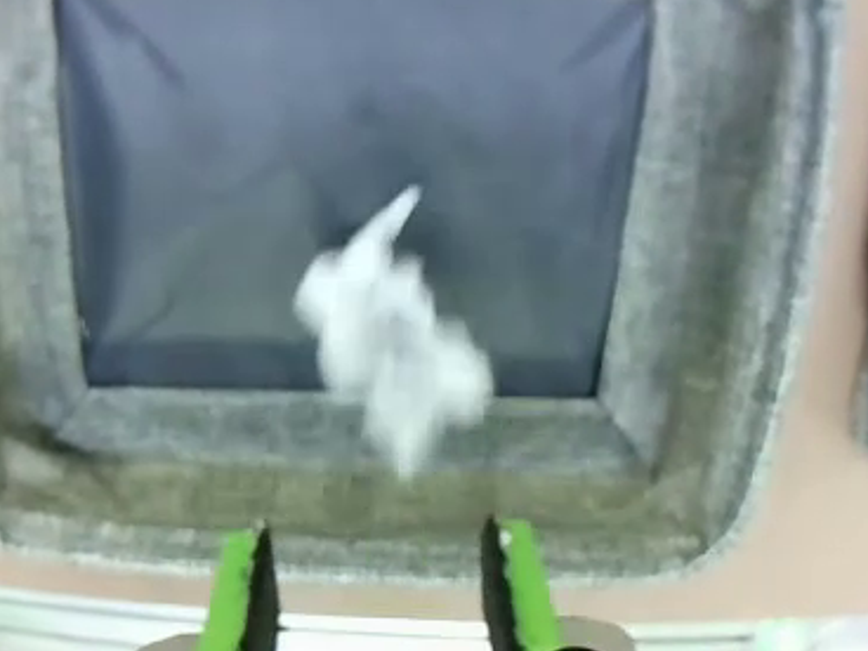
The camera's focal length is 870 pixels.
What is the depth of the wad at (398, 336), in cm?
33.2
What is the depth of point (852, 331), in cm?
32.0
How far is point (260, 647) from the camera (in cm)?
12.7
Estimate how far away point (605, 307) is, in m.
0.315
